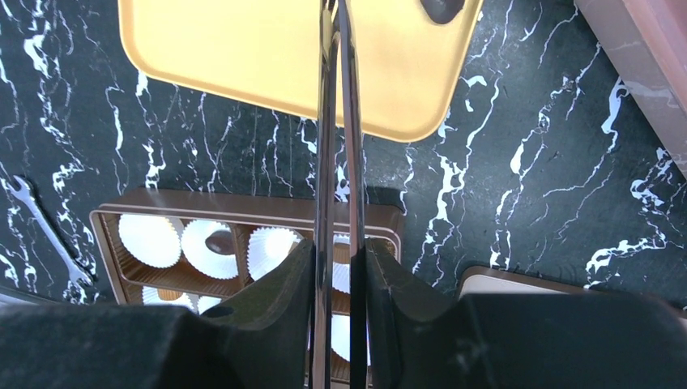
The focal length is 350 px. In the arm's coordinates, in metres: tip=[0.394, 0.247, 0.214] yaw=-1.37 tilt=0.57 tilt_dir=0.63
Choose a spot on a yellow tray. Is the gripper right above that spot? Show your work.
Yellow tray: pixel (230, 48)
Spot straight below the gripper: (391, 146)
Gap right in the image ~ -0.150 m
Gap up in the image ~ 0.086 m
Image right, in the arm's axes = (cos(yaw), sin(yaw)) = (cos(-1.37), sin(-1.37)) = (0.199, -0.980)
Image up, in the arm's axes = (-sin(yaw), cos(yaw)) = (0.980, 0.199)
Move = gap right * image right + gap up * image up = -0.150 * (0.199, -0.980) + 0.086 * (0.980, 0.199) = (0.054, 0.164) m
Goal = tip + move = (0.394, 0.247) + (0.054, 0.164) = (0.448, 0.411) m
Length of the move = sqrt(0.054**2 + 0.164**2) = 0.173 m
Lined up (within 0.02 m)? 0.173 >= 0.02, so no
